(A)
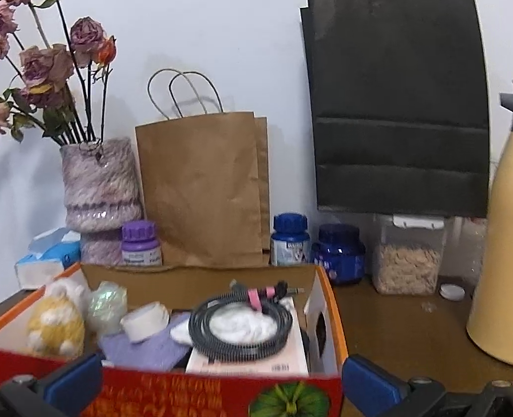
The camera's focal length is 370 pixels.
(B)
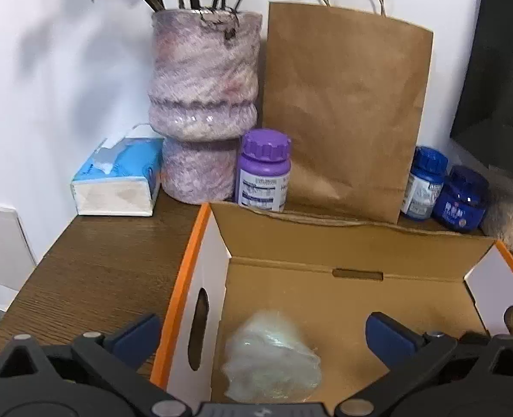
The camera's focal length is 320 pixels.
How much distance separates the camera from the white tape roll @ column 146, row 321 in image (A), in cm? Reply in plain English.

I'd estimate 36.2 centimetres.

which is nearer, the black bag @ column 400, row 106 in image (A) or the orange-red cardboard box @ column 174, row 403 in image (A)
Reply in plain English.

The orange-red cardboard box is the nearer one.

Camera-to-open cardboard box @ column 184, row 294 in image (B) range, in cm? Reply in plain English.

I'd estimate 19.9 centimetres.

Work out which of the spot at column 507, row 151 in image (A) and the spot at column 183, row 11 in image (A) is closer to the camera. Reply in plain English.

It looks like the spot at column 507, row 151 in image (A) is nearer.

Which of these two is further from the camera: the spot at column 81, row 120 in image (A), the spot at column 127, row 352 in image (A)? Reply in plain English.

The spot at column 81, row 120 in image (A) is more distant.

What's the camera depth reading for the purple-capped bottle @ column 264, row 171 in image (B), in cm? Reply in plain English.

The purple-capped bottle @ column 264, row 171 in image (B) sits about 35.3 centimetres away.

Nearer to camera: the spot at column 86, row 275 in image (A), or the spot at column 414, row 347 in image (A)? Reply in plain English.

I'd say the spot at column 414, row 347 in image (A).

